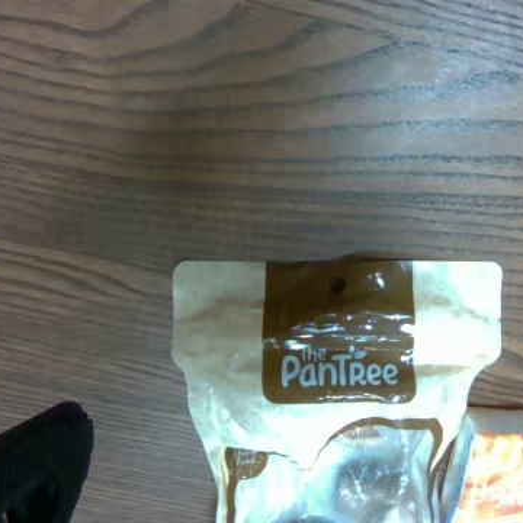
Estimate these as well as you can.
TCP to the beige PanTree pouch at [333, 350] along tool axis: 10 cm.
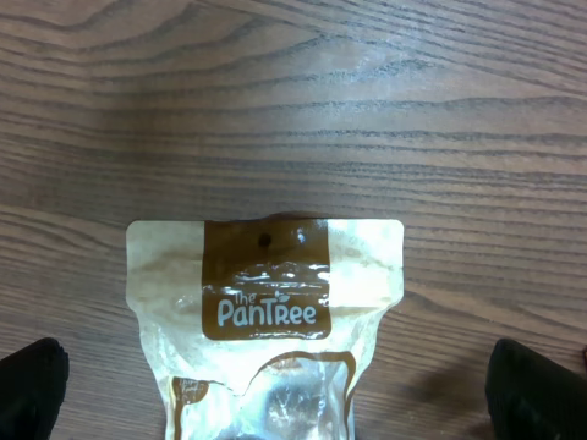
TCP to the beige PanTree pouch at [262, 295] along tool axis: 10 cm.
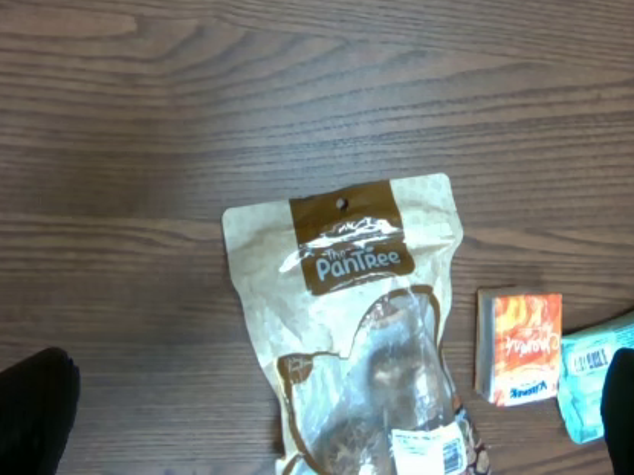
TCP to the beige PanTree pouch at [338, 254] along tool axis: 19 cm.
